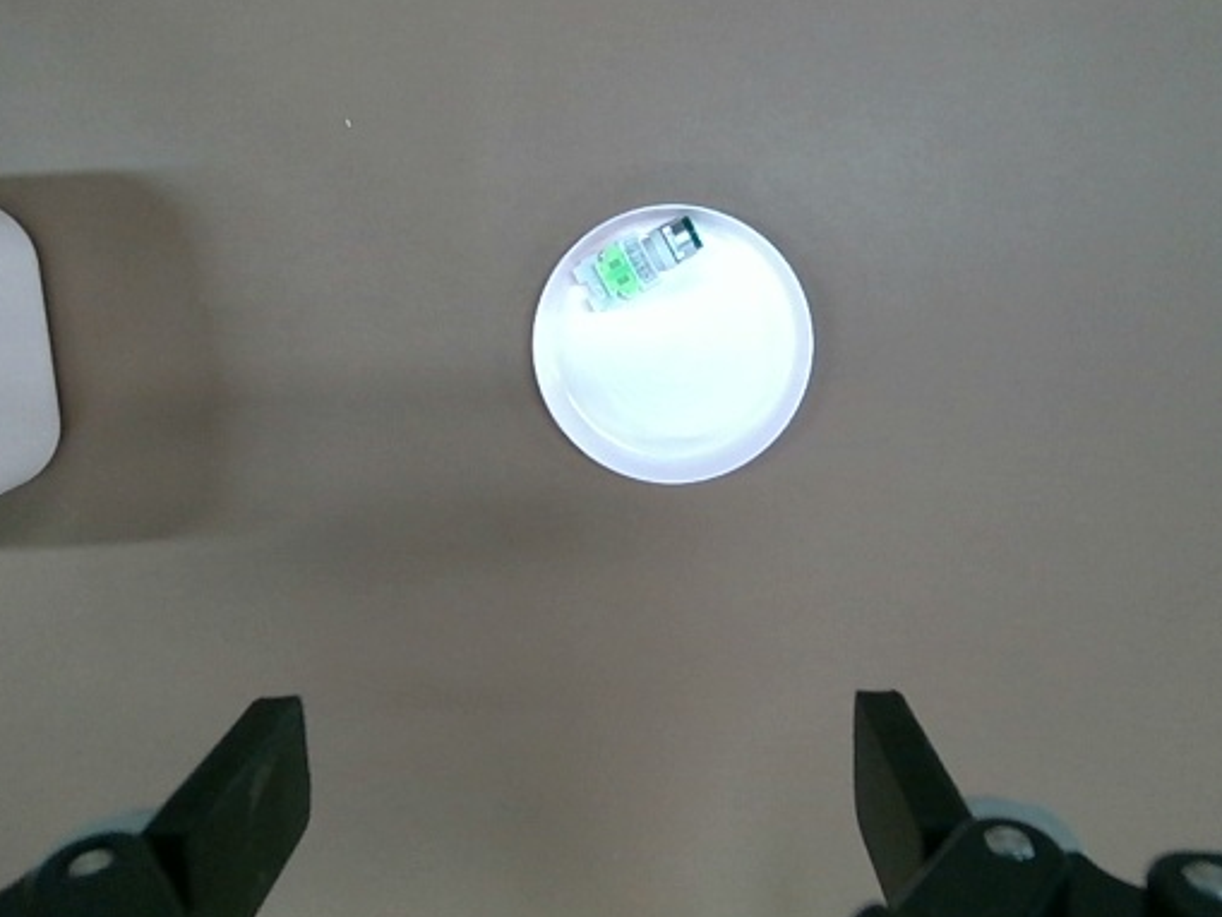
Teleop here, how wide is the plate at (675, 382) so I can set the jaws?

184mm

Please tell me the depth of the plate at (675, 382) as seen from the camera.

631mm

